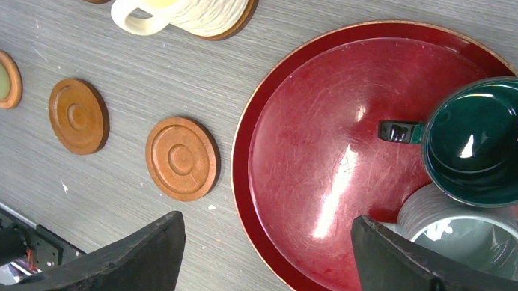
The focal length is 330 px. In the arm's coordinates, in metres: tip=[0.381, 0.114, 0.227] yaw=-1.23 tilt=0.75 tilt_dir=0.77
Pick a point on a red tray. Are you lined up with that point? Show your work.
Red tray: pixel (318, 173)
Where the gripper would land if lowered straight down: (341, 160)
Gap right in the picture ≈ -0.025 m
Gap up in the picture ≈ -0.017 m
Picture right, in the arm's axes = (cos(yaw), sin(yaw)) = (cos(-1.23), sin(-1.23)) = (0.334, -0.942)
Picture up, in the arm's axes = (-sin(yaw), cos(yaw)) = (0.942, 0.334)
Move = gap right × picture right + gap up × picture up = -0.025 × (0.334, -0.942) + (-0.017) × (0.942, 0.334) = (-0.024, 0.018) m
Goal = tip + move = (0.381, 0.114) + (-0.024, 0.018) = (0.357, 0.132) m
Length of the move = √((-0.024)² + 0.018²) = 0.030 m
Lined up (within 0.02 m)? 0.030 ≥ 0.02, so no
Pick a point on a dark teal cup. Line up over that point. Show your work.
Dark teal cup: pixel (496, 136)
Where the gripper would land if lowered straight down: (341, 160)
Gap right in the picture ≈ 0.136 m
Gap up in the picture ≈ 0.030 m
Picture right, in the arm's axes = (cos(yaw), sin(yaw)) = (cos(-1.23), sin(-1.23)) = (0.334, -0.942)
Picture up, in the arm's axes = (-sin(yaw), cos(yaw)) = (0.942, 0.334)
Move = gap right × picture right + gap up × picture up = 0.136 × (0.334, -0.942) + 0.030 × (0.942, 0.334) = (0.074, -0.118) m
Goal = tip + move = (0.381, 0.114) + (0.074, -0.118) = (0.455, -0.004) m
Length of the move = √(0.074² + (-0.118)²) = 0.139 m
Lined up before the move (within 0.02 m)? 0.139 ≥ 0.02, so no
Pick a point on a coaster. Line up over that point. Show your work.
Coaster: pixel (181, 149)
Where the gripper would land if lowered straight down: (341, 160)
Gap right in the picture ≈ -0.201 m
Gap up in the picture ≈ 0.004 m
Picture right, in the arm's axes = (cos(yaw), sin(yaw)) = (cos(-1.23), sin(-1.23)) = (0.334, -0.942)
Picture up, in the arm's axes = (-sin(yaw), cos(yaw)) = (0.942, 0.334)
Move = gap right × picture right + gap up × picture up = -0.201 × (0.334, -0.942) + 0.004 × (0.942, 0.334) = (-0.063, 0.191) m
Goal = tip + move = (0.381, 0.114) + (-0.063, 0.191) = (0.318, 0.305) m
Length of the move = √((-0.063)² + 0.191²) = 0.201 m
Lined up before the move (within 0.02 m)? 0.201 ≥ 0.02, so no
